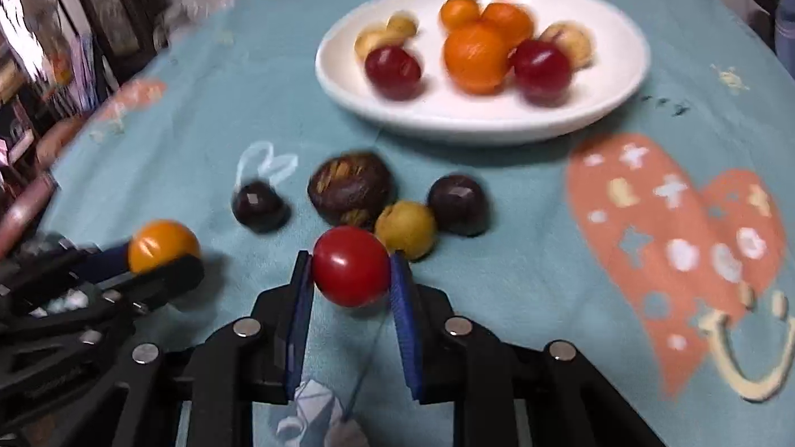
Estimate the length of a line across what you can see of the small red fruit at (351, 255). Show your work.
True span ≈ 3.0 cm
Opposite edges: (350, 226), (353, 307)
Span in the image = sqrt((353 - 350)^2 + (307 - 226)^2) = 81 px
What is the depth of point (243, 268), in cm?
17.5
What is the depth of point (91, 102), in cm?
149.5
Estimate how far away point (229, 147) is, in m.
0.259
